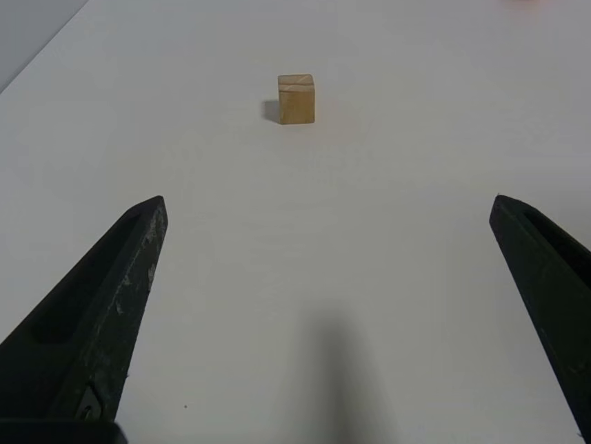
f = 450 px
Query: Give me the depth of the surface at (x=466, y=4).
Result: 0.454 metres.
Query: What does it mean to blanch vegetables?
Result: Boil briefly, then cool quickly
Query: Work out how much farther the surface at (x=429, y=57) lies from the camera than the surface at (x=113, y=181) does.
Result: 0.098 metres.
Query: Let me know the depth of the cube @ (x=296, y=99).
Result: 0.304 metres.
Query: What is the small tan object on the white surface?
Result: A small block
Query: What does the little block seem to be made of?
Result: It seems to be made of wood.
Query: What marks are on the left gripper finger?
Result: Pale scuffs and smudges
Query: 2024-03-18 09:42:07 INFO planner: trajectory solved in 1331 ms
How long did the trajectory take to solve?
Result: 1331 ms
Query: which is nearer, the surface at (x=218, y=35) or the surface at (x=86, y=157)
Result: The surface at (x=86, y=157).
